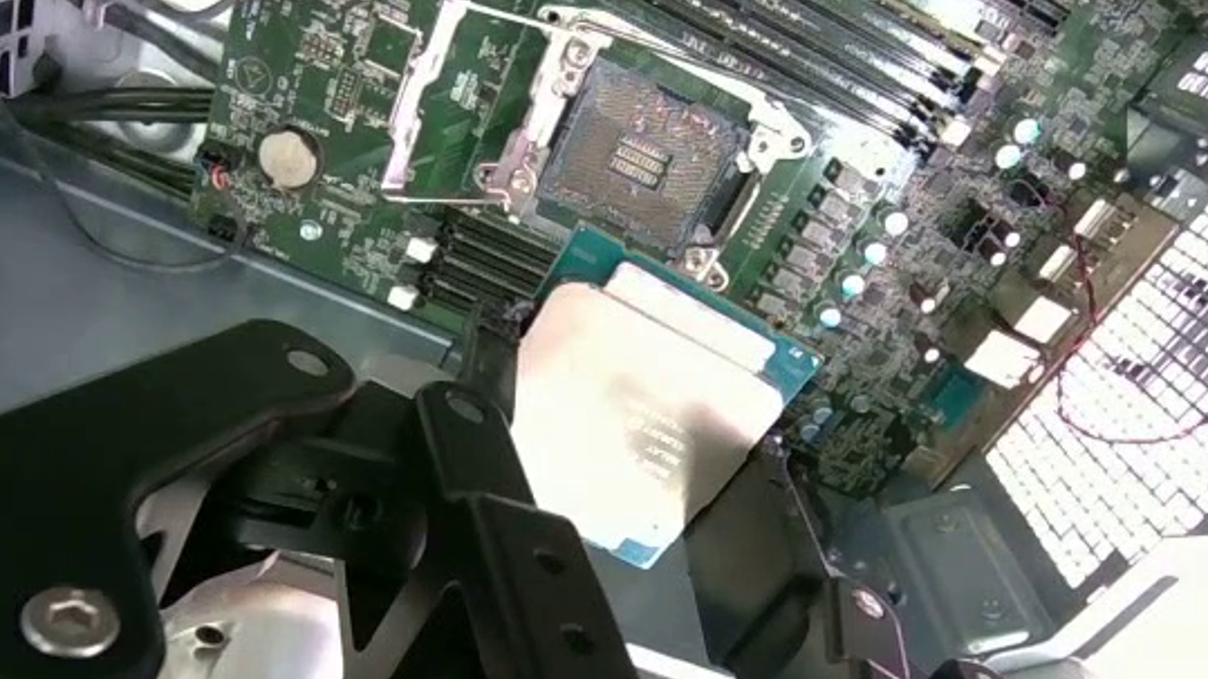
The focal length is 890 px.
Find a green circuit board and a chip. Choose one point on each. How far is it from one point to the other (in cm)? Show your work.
Green circuit board: pixel (906, 54), depth ≈ 28.9 cm
Chip: pixel (644, 160), depth ≈ 31.1 cm
Offset in the image plane ≈ 8.8 cm
Depth offset = 31.1 − 28.9 = 2.2 cm
Straight-line distance = √(offset in the image plane² + depth offset²) = √(8.8² + 2.2²) = 9.1 cm
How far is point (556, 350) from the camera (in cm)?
13.9
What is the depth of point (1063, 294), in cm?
31.8
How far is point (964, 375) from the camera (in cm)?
35.1
